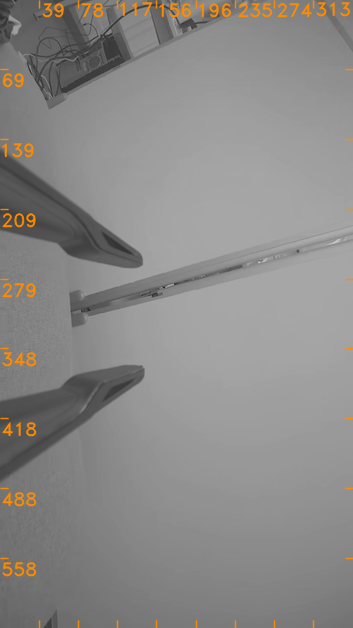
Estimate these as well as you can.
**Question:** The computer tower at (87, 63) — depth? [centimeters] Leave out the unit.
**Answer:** 136.7

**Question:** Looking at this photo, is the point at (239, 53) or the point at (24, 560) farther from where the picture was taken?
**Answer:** point at (239, 53)

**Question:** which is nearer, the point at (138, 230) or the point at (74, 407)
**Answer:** point at (74, 407)

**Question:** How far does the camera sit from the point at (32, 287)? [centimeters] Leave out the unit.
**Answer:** 38.5

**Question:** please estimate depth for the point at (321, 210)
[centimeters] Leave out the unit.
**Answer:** 64.3

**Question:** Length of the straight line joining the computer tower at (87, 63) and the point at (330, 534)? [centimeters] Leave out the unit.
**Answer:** 228.4

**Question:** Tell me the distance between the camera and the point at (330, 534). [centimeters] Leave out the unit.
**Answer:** 47.8

